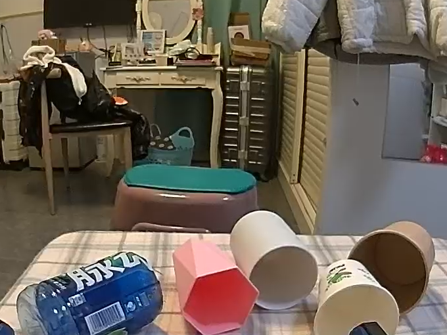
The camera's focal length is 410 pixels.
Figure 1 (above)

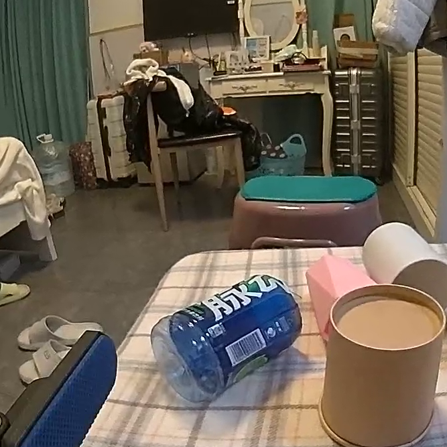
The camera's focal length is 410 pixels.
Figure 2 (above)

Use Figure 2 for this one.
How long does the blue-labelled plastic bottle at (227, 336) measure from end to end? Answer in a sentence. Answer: Judging from the image, the blue-labelled plastic bottle at (227, 336) is about 4.9 inches long.
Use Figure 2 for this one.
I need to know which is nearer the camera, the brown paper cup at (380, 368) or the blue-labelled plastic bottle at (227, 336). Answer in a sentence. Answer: From the camera's viewpoint, the closer of the brown paper cup at (380, 368) and the blue-labelled plastic bottle at (227, 336) is the brown paper cup.
